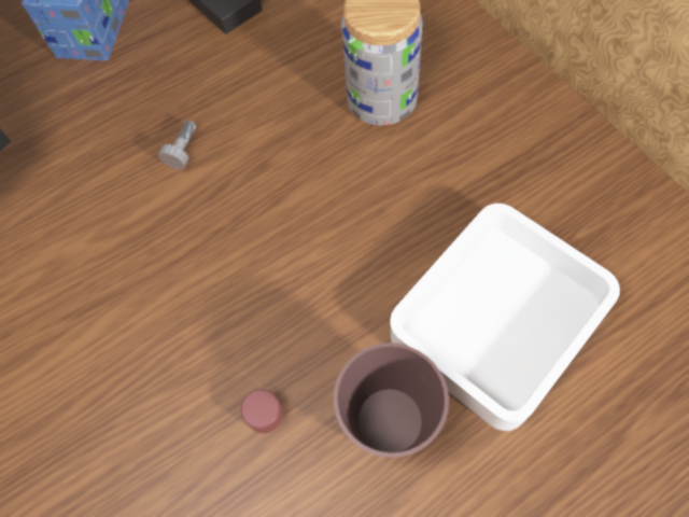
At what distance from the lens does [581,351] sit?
0.56 m

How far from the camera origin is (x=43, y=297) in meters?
0.61

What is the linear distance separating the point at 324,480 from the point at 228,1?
20.98 inches

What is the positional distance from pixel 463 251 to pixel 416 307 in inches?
2.72

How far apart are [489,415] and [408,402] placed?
68 millimetres

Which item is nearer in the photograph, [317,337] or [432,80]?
[317,337]

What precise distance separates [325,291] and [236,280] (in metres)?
0.09

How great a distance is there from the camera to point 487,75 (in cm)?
69.7

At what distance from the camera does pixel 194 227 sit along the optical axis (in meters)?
0.64

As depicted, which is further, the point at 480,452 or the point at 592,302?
the point at 592,302

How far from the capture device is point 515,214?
0.58m

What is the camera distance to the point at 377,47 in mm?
575

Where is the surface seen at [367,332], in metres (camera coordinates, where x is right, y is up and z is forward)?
(0.021, -0.066, 0.577)

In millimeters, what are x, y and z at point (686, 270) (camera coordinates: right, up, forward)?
(312, -11, 586)

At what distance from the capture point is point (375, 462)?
1.733 ft

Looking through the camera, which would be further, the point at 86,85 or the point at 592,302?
the point at 86,85

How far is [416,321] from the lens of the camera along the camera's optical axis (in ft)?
1.89
